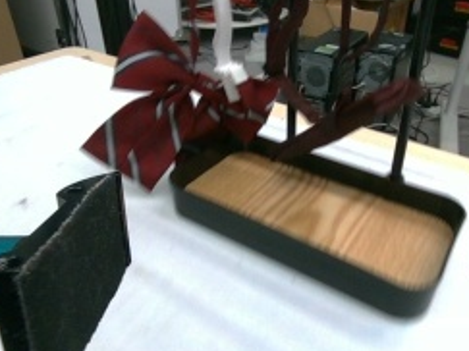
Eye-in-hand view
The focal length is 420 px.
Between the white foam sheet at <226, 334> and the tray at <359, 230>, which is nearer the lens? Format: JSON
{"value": "white foam sheet"}
